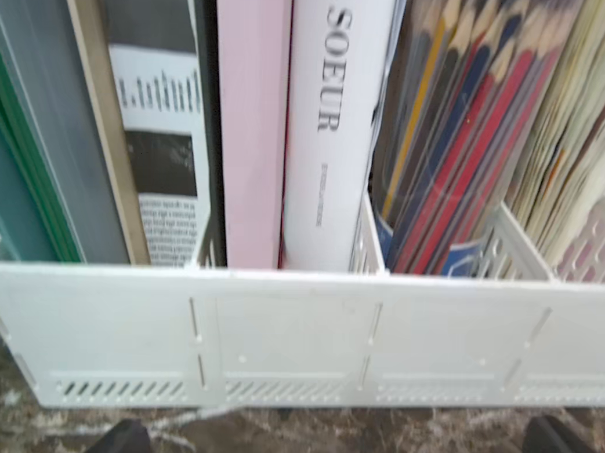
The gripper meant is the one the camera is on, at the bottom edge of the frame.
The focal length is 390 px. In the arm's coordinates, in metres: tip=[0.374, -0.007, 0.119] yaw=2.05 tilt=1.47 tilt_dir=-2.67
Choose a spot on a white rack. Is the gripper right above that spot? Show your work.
White rack: pixel (323, 333)
Spot straight below the gripper: below the picture
Error right in the picture ~ -0.001 m
Error up in the picture ~ 0.074 m
Picture right, in the arm's axes = (cos(yaw), sin(yaw)) = (cos(2.05), sin(2.05)) = (-0.461, 0.887)
Picture up, in the arm's axes = (-sin(yaw), cos(yaw)) = (-0.887, -0.461)
Move = error right * picture right + error up * picture up = -0.001 * (-0.461, 0.887) + 0.074 * (-0.887, -0.461) = (-0.065, -0.035) m
New position = tip + move = (0.374, -0.007) + (-0.065, -0.035) = (0.309, -0.042) m
Length of the move = sqrt((-0.065)**2 + (-0.035)**2) = 0.074 m
Lined up (within 0.02 m)? 0.074 >= 0.02, so no
